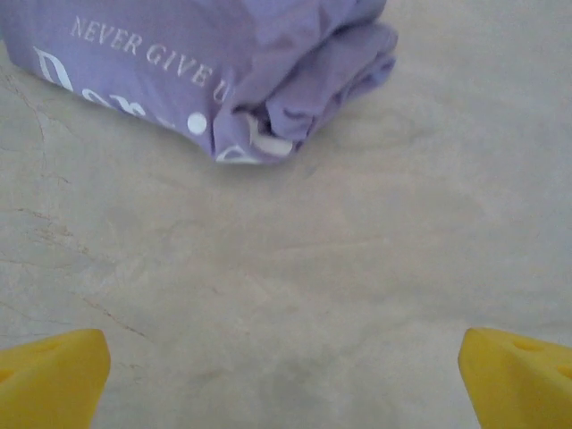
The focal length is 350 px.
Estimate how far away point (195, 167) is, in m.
0.213
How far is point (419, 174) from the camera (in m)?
0.209
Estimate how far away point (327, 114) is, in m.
0.199
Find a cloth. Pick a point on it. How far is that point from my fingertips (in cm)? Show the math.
Where the fingertips would meet: pixel (283, 348), depth ~ 9.3 cm
Cloth: pixel (245, 76), depth ~ 18.1 cm
Forward = object depth - fingertip depth = 18.1 - 9.3 = 8.8 cm
Right of the fingertips ~ -1.9 cm
Down from the fingertips ~ -10.7 cm
Distance = sqrt(forward**2 + right**2 + down**2) = sqrt(8.8**2 + (-1.9)**2 + (-10.7)**2) = 14.0 cm
